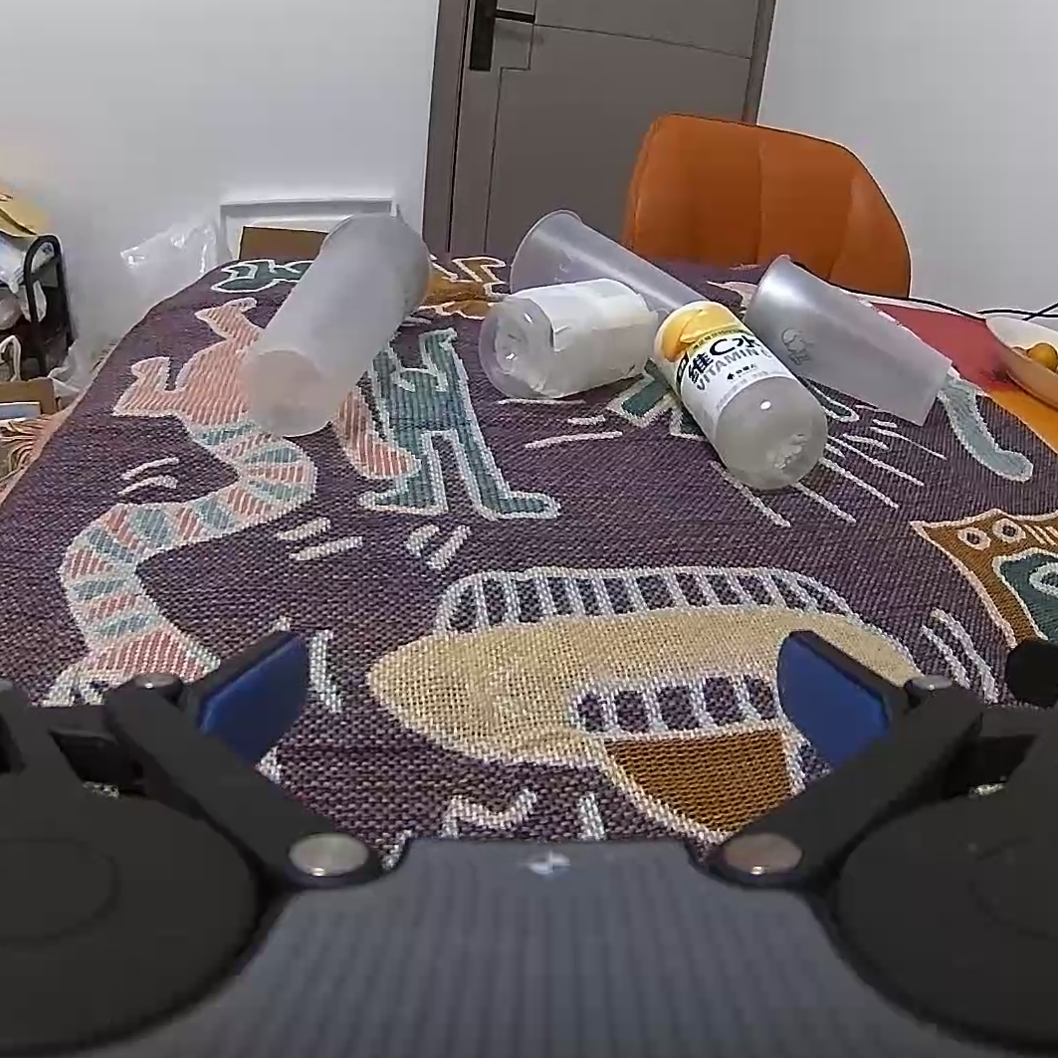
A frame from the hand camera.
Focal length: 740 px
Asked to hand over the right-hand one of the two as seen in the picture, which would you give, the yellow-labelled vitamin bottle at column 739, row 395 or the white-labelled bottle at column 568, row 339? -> the yellow-labelled vitamin bottle
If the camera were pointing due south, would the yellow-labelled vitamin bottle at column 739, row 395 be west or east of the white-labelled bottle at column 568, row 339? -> west
